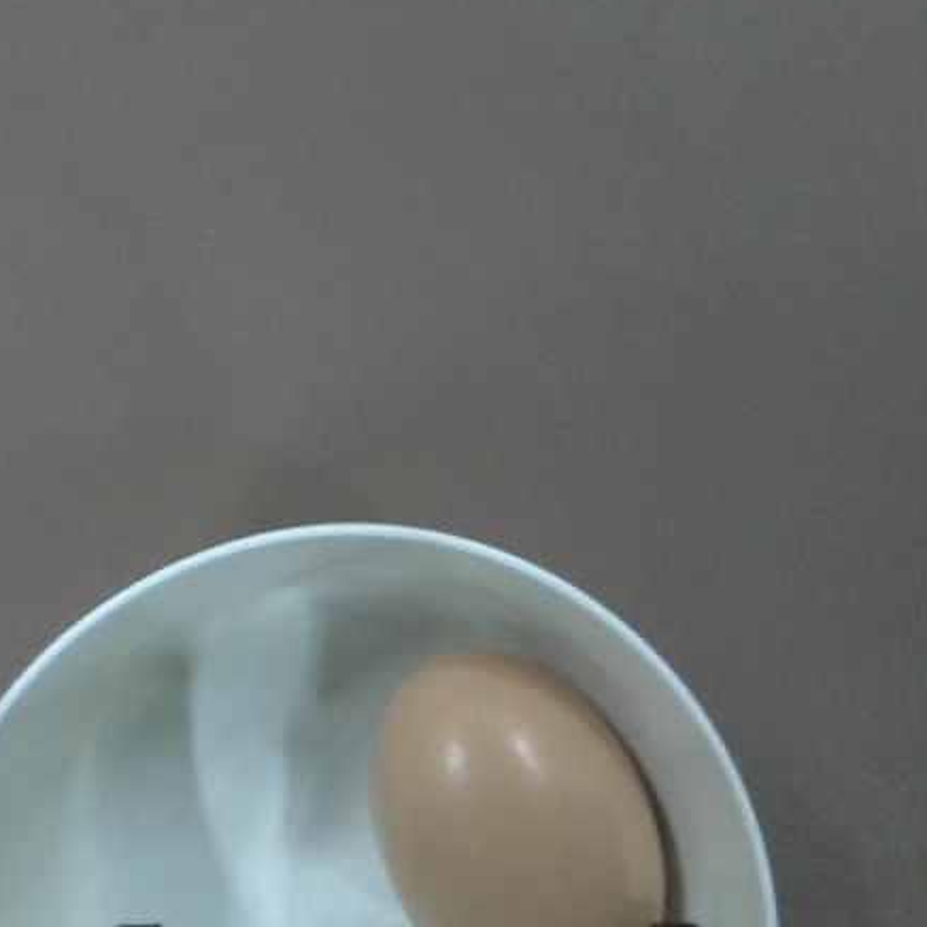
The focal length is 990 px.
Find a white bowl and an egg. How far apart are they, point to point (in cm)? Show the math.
White bowl: at (166, 772), depth ≈ 17.4 cm
Egg: at (511, 800), depth ≈ 14.8 cm
Offset across the image ≈ 5.6 cm
Depth offset = 17.4 − 14.8 = 2.6 cm
Distance = √(offset across the image² + depth offset²) = √(5.6² + 2.6²) = 6.2 cm
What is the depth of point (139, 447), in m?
0.19
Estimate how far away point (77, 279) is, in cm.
19.3
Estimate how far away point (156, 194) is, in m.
0.20
